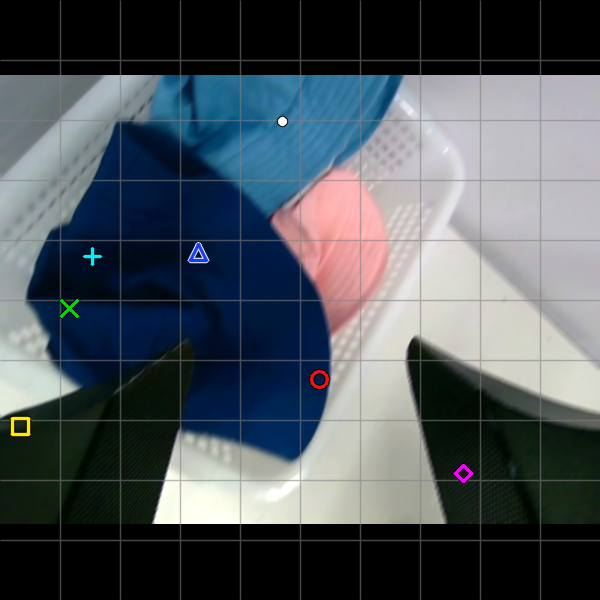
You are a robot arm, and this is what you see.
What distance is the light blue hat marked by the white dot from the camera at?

Roughly 274 mm from the viewpoint.

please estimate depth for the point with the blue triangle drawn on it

The point with the blue triangle drawn on it sits about 281 mm away.

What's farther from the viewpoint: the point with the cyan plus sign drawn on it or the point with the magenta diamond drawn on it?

My answer is the point with the cyan plus sign drawn on it.

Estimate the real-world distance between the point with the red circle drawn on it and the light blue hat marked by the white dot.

Best guess: 195 mm.

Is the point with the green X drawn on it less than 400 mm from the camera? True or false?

True.

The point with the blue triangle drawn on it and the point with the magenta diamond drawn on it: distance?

~237 mm

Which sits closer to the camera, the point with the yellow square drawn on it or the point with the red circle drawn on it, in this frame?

The nearer one is the point with the yellow square drawn on it.

